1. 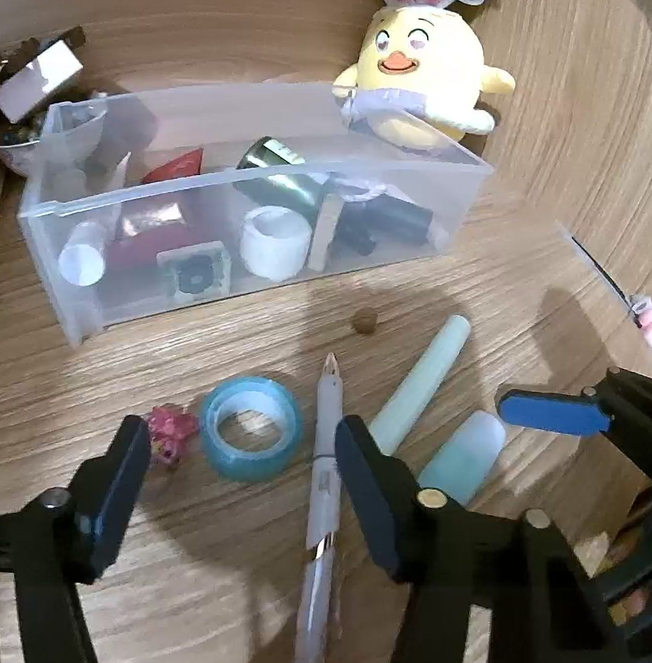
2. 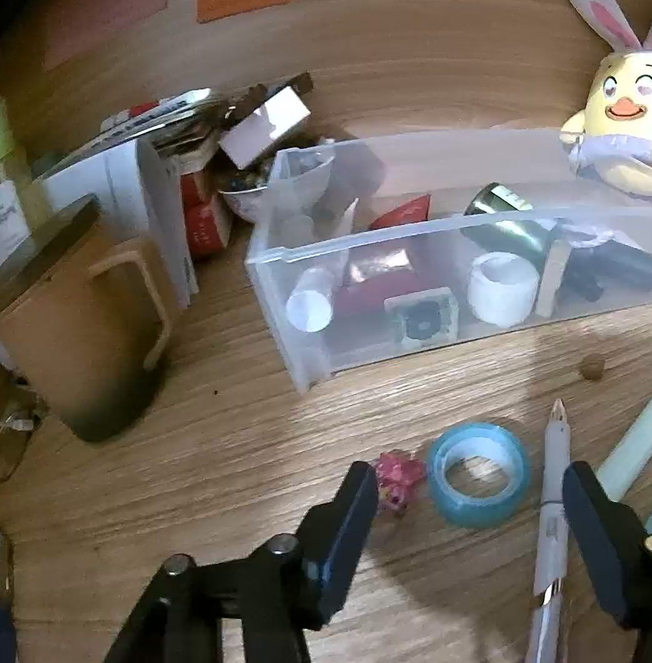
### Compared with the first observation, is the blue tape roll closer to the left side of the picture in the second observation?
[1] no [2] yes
1

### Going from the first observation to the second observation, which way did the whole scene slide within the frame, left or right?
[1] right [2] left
1

